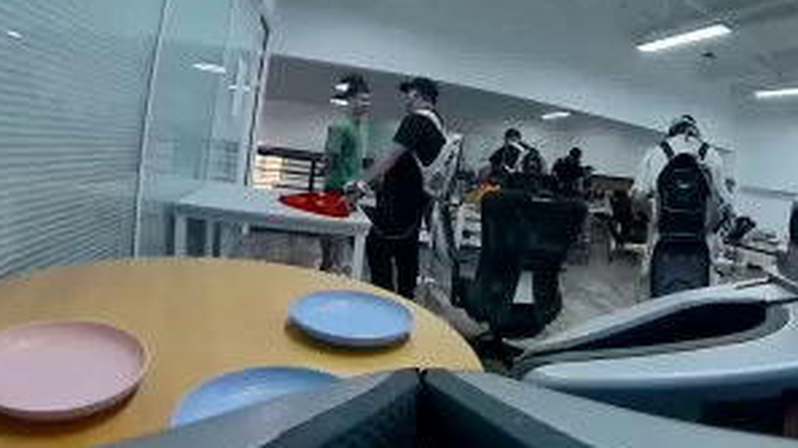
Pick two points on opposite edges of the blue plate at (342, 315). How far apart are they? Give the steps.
Physical span ~ 25.4 cm
Edge pixels: (291, 310), (410, 327)
Apparent span = sqrt((410 - 291)**2 + (327 - 310)**2) = 120 px
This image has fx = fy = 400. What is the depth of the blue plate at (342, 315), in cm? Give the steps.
Distance from the camera = focal length * physical span / apparent span = 400 * 25.4 / 120 = 84.7 cm
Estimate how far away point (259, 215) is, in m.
1.981
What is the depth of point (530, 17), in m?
5.807
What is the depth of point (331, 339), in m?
0.701
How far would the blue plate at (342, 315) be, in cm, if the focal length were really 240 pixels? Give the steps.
Distance from the camera = focal length * physical span / apparent span = 240 * 25.4 / 120 = 50.8 cm
